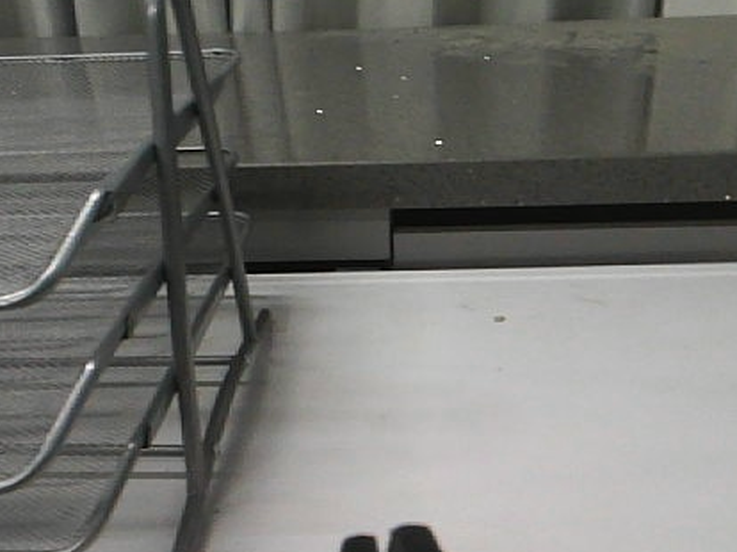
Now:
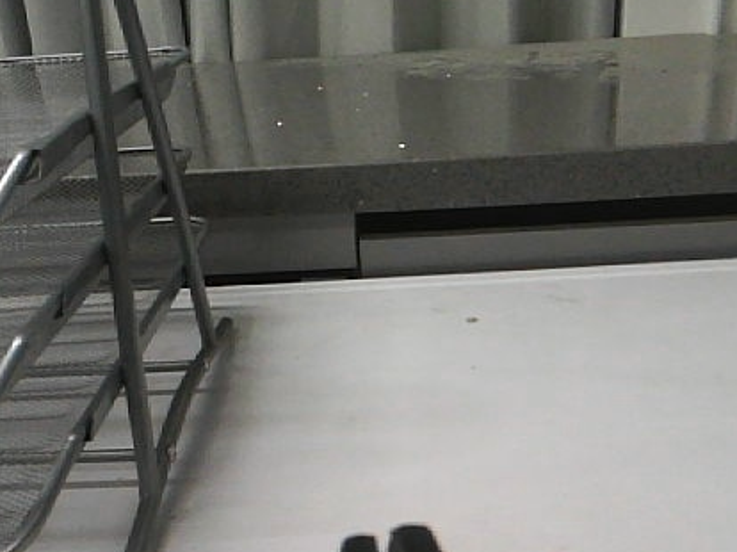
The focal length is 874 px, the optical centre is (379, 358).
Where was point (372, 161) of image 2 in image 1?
[409, 159]
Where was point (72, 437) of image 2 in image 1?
[131, 445]
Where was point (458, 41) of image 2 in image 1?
[497, 15]
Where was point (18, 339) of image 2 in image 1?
[90, 363]
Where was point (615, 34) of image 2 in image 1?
[656, 13]
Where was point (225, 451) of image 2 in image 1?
[264, 446]
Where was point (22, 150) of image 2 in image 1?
[92, 189]
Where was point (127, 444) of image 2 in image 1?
[176, 440]
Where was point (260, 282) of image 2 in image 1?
[297, 270]
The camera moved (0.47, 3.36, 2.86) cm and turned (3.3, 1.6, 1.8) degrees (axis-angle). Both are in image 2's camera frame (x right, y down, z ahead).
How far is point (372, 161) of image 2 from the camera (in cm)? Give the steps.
Match in image 1: (409, 159)
Lens distortion: small
Corrected for the turn = (409, 159) rotated by (-3.3, -1.6, -1.8) degrees = (379, 211)
Parallax in y = 211 - 161 = 50 px
Pixels from centre = 211 - 358 = -147 px
Depth = (focal length * move down - pixels from centre * move ahead) / parallax = (874 * 3.36 - (-147) * 2.86) / 50 = (2936.64 - (-420.42)) / 50 = 3357.06 / 50 = 67.1 cm
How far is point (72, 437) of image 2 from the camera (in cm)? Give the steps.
Match in image 1: (131, 445)
Lens distortion: small
Corrected for the turn = (131, 445) rotated by (-3.3, -1.6, -1.8) degrees = (106, 505)
Parallax in y = 505 - 437 = 68 px
Pixels from centre = 505 - 358 = 147 px
Depth = (focal length * move down - pixels from centre * move ahead) / parallax = (874 * 3.36 - 147 * 2.86) / 68 = (2936.64 - 420.42) / 68 = 2516.22 / 68 = 37.0 cm
